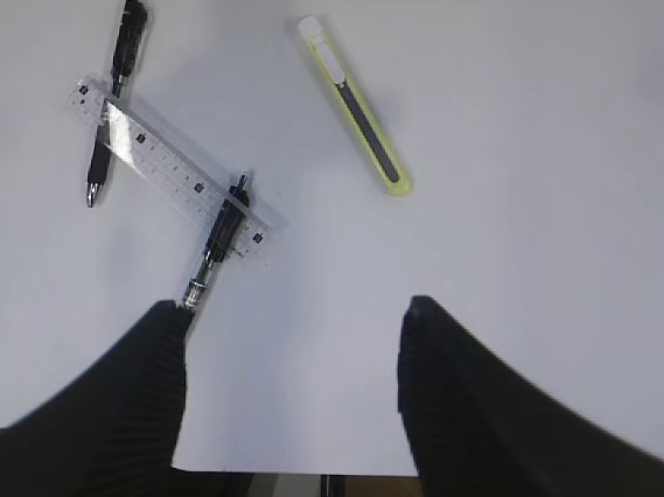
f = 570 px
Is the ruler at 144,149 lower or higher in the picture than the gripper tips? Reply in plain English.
The ruler at 144,149 is higher in the picture.
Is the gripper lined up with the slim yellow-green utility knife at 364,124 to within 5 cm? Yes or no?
no
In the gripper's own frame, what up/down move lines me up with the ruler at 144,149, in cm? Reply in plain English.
The up/down move of the end effector in its own frame that lines it up with the ruler at 144,149 is 5.3 cm down.
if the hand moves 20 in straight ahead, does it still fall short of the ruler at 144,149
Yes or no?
no
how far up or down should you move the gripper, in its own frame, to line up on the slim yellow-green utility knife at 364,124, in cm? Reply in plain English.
For the arm to point straight at the slim yellow-green utility knife at 364,124, its up/down shift in the gripper's frame is 3.5 cm down.
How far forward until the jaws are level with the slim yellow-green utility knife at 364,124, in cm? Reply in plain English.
The axial distance from the jaws to the slim yellow-green utility knife at 364,124 is 24.5 cm.
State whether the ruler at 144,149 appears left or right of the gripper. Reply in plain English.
Relative to the gripper, the ruler at 144,149 is on the left.
